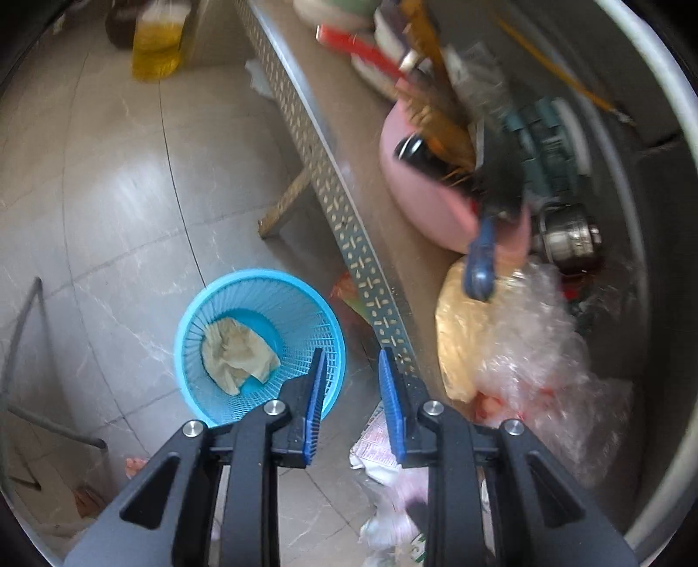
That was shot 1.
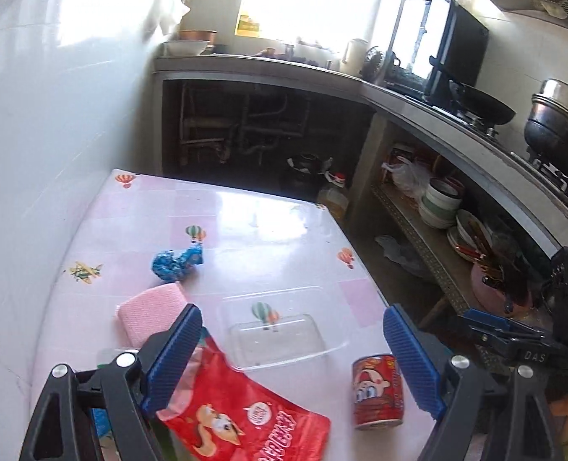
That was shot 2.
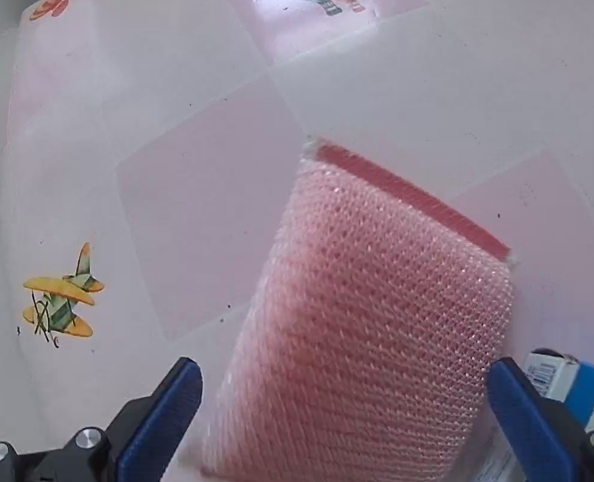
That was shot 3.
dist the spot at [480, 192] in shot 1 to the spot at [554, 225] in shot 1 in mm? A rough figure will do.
Approximately 340 mm.
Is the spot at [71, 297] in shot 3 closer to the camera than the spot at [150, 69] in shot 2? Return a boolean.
True
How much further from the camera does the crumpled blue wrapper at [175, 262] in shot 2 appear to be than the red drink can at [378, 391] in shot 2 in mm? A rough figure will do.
Approximately 142 mm.
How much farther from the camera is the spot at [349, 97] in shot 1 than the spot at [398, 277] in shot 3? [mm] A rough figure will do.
191 mm.
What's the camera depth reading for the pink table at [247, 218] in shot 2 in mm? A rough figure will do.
Approximately 543 mm.
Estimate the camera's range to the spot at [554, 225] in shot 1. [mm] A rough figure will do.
Approximately 393 mm.
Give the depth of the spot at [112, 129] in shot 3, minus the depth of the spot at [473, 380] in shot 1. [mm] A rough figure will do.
-100 mm.
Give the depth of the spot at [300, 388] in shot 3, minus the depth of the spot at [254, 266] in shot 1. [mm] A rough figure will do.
-469 mm.
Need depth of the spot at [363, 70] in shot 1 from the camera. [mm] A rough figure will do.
Approximately 294 mm.
